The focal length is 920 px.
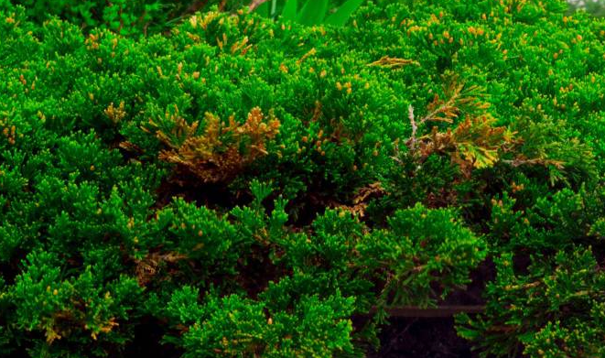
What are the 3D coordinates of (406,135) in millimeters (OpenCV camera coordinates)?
(423, -175, 3779)

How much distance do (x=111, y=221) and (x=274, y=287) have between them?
635 millimetres

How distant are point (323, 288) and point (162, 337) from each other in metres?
0.66

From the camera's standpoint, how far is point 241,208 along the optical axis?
3.49 metres

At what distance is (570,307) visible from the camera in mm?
3524

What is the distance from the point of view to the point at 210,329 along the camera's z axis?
3.12 meters

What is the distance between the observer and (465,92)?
383cm

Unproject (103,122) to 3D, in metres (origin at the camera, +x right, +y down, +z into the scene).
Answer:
(-0.82, -0.23, 3.77)

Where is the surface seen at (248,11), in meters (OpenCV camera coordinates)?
(-0.27, -0.85, 4.66)

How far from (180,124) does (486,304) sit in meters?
1.46

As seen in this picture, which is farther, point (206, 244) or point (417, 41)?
point (417, 41)

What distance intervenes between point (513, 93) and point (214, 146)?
4.89 ft

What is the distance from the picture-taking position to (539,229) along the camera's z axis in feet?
12.1

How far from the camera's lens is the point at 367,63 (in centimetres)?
426

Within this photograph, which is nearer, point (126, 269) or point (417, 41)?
point (126, 269)

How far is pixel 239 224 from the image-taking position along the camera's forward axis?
338cm

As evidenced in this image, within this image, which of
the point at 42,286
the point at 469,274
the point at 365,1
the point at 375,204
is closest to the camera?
the point at 42,286

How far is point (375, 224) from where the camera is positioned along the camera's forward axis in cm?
364

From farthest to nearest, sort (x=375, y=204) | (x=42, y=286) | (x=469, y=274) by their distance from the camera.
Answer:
(x=469, y=274)
(x=375, y=204)
(x=42, y=286)

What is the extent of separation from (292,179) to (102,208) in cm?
76

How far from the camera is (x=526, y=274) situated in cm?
411

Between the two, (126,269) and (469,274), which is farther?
(469,274)

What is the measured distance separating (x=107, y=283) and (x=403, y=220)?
1074 mm
